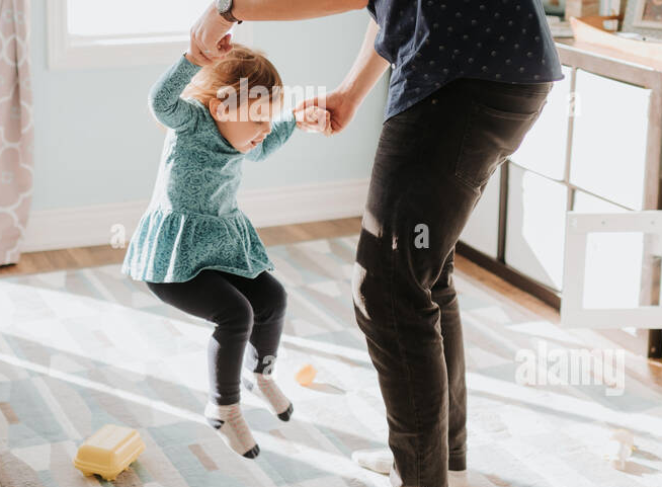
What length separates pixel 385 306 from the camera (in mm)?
2188

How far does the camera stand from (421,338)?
2207 millimetres

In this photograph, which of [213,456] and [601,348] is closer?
[213,456]

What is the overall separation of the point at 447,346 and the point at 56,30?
2.09 meters

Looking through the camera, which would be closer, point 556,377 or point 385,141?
point 385,141

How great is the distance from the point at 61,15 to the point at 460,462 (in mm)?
2119

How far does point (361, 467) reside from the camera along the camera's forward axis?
2.73 m

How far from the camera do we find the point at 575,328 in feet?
11.4

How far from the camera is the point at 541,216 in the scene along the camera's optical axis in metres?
3.78

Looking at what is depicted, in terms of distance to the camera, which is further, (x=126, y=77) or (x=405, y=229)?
(x=126, y=77)

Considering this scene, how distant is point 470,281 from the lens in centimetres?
396

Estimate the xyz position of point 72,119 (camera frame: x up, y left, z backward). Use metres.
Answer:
(0.41, 0.86, -4.13)

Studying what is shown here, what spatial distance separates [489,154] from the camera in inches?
84.0

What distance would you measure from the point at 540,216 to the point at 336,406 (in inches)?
41.9

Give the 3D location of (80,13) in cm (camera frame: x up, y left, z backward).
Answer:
(76, 83, -410)

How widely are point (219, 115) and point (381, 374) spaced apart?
0.66 m

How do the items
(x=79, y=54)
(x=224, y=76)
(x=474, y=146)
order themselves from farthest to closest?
(x=79, y=54) > (x=224, y=76) > (x=474, y=146)

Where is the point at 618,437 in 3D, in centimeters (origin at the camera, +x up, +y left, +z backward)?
(-42, -63, -283)

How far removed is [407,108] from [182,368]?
1.34 m

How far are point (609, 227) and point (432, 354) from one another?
3.60 ft

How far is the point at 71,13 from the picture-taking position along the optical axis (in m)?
4.08

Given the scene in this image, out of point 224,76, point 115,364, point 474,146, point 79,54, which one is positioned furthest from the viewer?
point 79,54

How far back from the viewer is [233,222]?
266 centimetres
